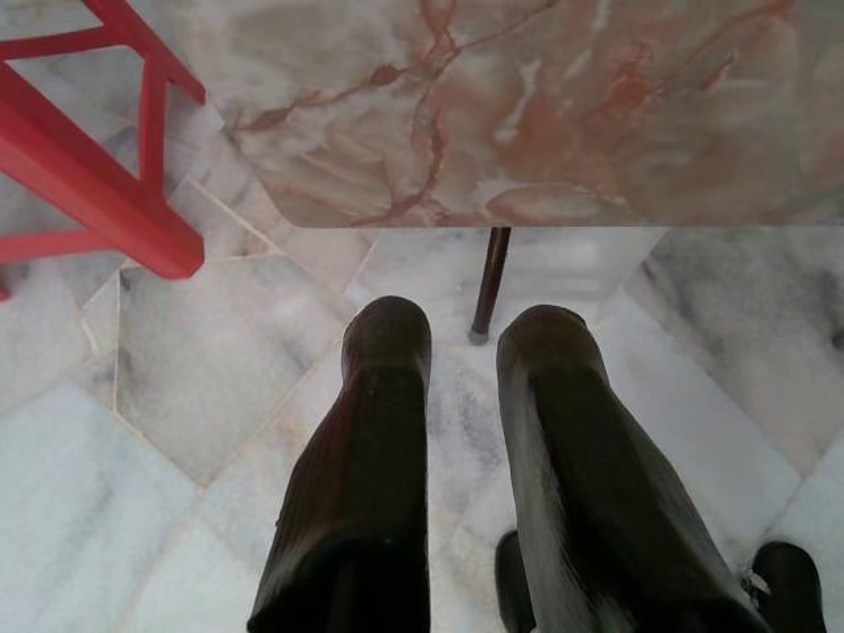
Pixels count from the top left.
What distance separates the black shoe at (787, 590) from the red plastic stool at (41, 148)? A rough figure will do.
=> 91 cm or so.
